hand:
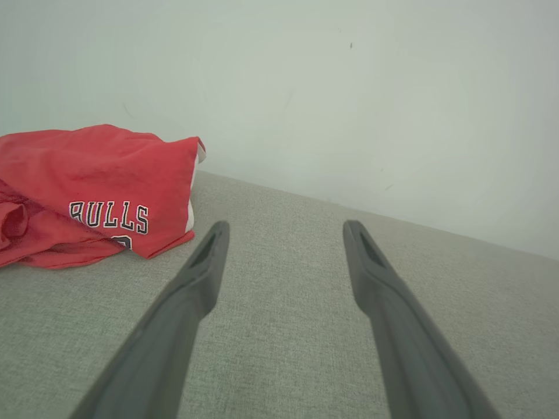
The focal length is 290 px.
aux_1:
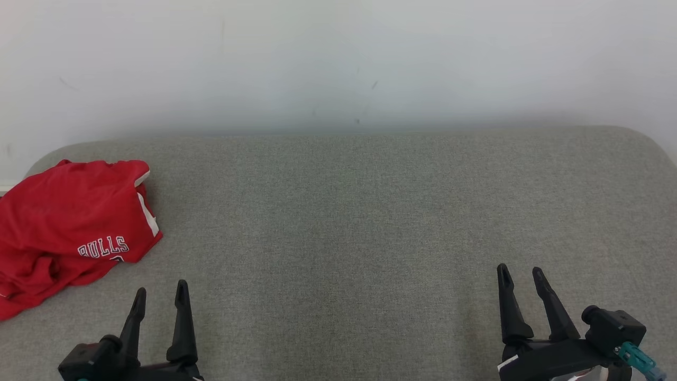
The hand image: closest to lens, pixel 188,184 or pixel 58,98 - Pixel 188,184.
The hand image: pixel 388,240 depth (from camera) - 0.406m.
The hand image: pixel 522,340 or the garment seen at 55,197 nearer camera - The garment seen at 55,197.
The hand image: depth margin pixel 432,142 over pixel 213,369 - 0.391m.
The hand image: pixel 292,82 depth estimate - 0.544m.
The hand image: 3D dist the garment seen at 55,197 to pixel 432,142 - 0.633m.
